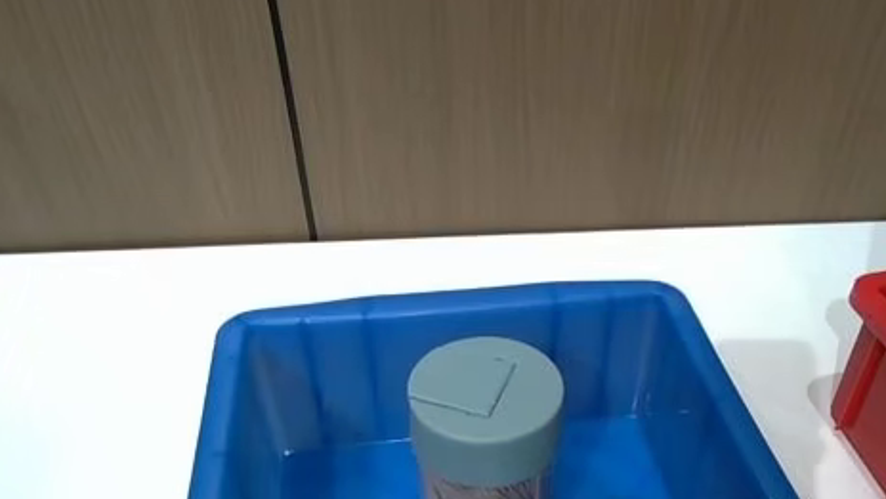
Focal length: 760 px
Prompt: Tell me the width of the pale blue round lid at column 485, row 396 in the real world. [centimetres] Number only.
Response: 4.3

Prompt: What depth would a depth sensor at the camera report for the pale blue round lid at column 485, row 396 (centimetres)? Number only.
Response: 22.1

